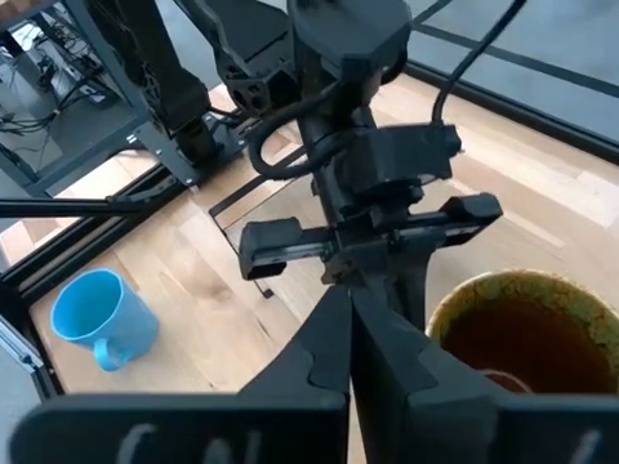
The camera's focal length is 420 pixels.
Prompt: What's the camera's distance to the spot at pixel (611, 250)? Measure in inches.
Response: 19.1

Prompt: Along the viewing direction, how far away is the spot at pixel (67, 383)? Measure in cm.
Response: 53.5

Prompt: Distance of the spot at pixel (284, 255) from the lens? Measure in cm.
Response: 26.5

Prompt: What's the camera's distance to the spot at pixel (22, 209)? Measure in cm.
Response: 53.8

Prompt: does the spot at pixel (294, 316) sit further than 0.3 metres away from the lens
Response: Yes

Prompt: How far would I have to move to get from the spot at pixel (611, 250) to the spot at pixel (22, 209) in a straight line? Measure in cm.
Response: 72.4

